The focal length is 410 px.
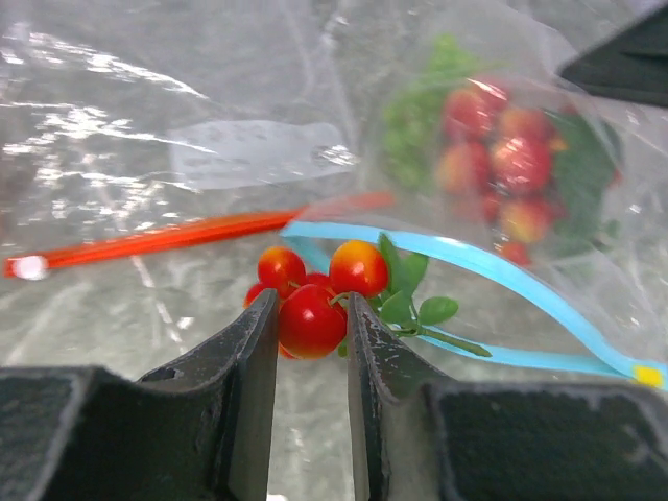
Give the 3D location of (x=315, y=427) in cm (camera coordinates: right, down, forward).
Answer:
(-1.1, 11.0, 25.7)

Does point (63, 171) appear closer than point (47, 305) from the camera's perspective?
No

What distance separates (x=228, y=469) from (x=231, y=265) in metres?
0.23

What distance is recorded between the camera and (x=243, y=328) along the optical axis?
0.11 m

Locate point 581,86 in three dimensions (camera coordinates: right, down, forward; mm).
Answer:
(150, -101, 243)

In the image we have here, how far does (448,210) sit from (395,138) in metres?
0.08

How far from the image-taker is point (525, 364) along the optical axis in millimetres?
283

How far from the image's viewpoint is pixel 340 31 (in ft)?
1.27

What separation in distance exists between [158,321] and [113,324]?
28mm

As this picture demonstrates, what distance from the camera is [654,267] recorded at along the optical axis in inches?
13.44

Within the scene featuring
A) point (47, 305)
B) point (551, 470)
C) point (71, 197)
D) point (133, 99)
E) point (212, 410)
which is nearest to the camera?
point (551, 470)

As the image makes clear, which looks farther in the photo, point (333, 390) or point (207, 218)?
point (207, 218)

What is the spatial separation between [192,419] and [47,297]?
264 millimetres

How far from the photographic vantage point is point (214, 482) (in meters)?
0.07

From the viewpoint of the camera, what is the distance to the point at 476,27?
42.0 centimetres

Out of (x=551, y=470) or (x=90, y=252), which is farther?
(x=90, y=252)

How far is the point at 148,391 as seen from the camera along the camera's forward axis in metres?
0.04

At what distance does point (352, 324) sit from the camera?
118 millimetres

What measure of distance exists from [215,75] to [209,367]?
32.6 centimetres

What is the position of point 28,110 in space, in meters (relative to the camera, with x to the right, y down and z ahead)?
(-0.230, -0.108, 0.306)

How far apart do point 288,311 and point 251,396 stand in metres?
0.06

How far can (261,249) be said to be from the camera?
294mm

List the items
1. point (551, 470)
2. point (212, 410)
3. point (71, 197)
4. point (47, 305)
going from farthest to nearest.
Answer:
point (71, 197), point (47, 305), point (212, 410), point (551, 470)
